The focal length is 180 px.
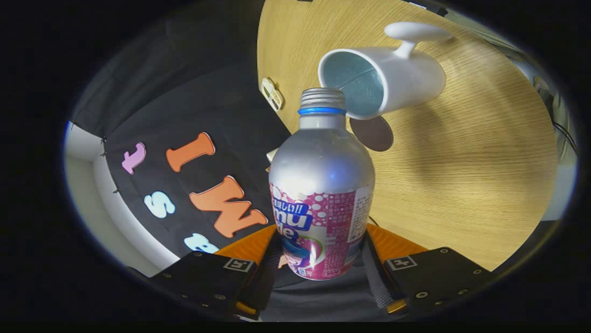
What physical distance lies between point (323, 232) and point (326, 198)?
27 millimetres

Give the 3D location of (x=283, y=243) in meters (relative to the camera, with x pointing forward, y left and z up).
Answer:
(0.119, 0.010, -0.065)

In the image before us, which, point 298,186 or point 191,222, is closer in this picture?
point 298,186

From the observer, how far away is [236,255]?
9.2 centimetres

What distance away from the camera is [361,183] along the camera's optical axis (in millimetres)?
91

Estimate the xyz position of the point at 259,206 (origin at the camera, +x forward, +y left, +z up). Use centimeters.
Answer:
(74.2, 15.7, -19.6)

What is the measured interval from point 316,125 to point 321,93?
0.022 m

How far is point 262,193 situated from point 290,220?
0.659 m

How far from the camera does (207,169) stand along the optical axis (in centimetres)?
67.4

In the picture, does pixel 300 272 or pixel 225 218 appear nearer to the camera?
pixel 300 272

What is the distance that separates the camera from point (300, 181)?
89mm

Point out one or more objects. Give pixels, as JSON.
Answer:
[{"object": "cup", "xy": [383, 78]}, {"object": "table", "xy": [467, 178]}]

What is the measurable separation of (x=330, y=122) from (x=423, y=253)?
103mm

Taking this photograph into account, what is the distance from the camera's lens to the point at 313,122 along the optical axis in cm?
9.9

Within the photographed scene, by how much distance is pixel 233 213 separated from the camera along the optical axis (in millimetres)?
716

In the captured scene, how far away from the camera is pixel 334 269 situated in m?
0.111

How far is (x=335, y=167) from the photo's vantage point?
87 mm
